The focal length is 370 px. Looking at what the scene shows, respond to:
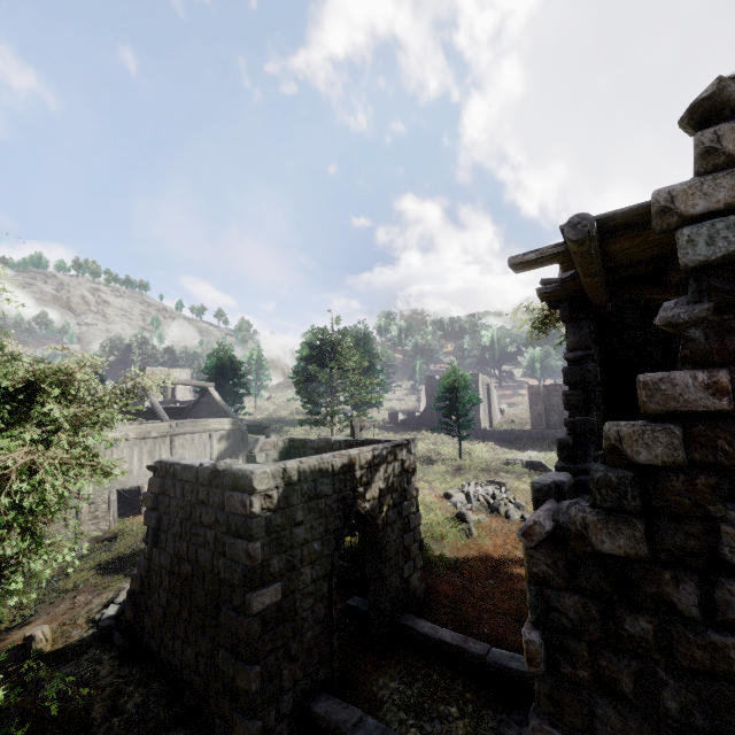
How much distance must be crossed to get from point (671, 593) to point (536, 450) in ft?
106

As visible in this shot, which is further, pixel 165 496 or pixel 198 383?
pixel 198 383

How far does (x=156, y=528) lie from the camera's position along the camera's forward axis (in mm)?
8828

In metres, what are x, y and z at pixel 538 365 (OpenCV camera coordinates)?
(29.12, -0.29, 62.75)

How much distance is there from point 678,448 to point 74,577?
17566 mm

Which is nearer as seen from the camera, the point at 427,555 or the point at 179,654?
the point at 179,654

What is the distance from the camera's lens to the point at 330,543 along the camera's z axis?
322 inches

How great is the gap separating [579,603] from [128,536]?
19653mm

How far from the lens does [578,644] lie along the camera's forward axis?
3500 millimetres

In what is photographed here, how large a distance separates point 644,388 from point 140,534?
19.8m

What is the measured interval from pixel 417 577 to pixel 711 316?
10141 mm

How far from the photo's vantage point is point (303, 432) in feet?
137

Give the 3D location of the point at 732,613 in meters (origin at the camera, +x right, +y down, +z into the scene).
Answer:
(2.87, 1.94, 2.89)

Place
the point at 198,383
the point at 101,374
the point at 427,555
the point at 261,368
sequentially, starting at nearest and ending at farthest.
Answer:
1. the point at 427,555
2. the point at 198,383
3. the point at 101,374
4. the point at 261,368

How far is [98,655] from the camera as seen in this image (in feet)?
29.6

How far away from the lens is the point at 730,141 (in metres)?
3.01

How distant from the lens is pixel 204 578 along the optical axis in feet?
24.6

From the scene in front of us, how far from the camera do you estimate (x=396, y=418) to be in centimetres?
4312

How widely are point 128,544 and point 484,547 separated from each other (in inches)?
570

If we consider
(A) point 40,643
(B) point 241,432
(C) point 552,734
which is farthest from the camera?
(B) point 241,432

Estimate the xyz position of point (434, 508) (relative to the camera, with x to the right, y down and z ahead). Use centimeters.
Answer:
(328, 686, 1792)

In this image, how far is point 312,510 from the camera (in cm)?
787

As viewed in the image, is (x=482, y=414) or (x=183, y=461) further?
(x=482, y=414)
